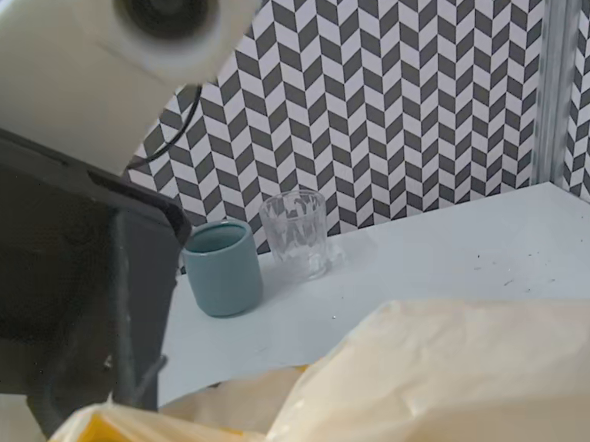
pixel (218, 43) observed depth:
12.5 centimetres
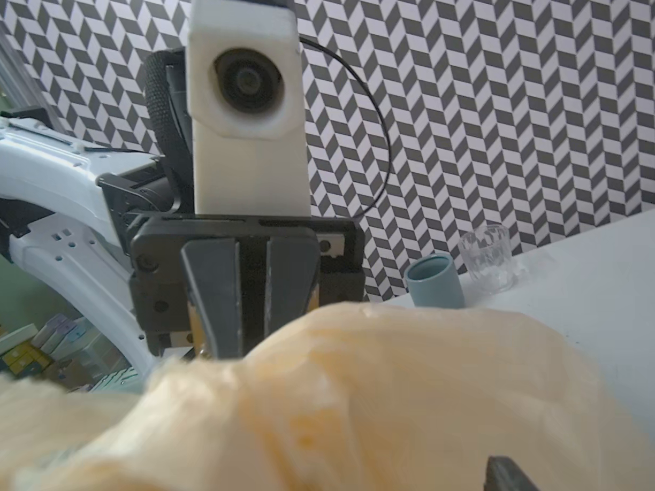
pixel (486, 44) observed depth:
53.9 centimetres
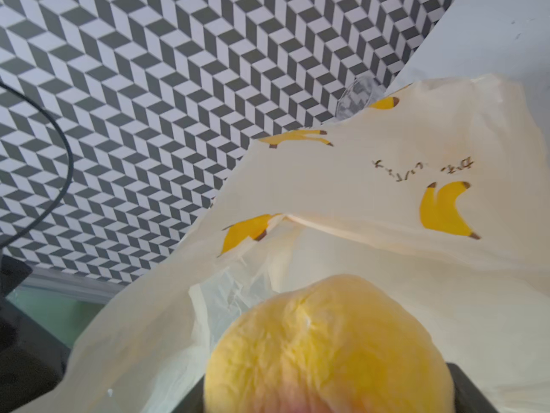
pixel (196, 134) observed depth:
53.9 centimetres
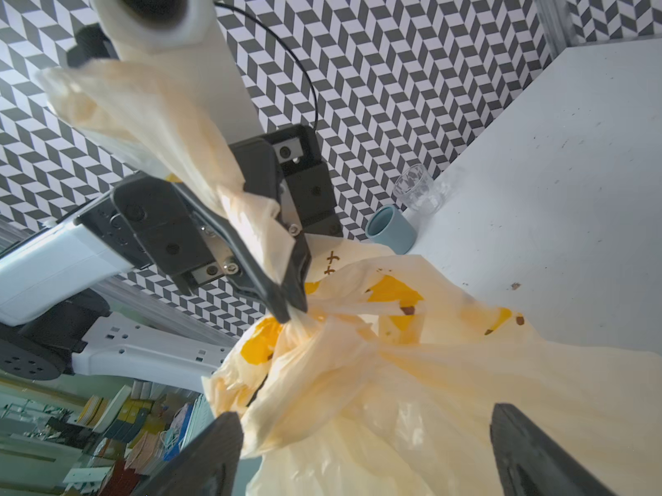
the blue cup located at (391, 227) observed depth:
52.0 centimetres
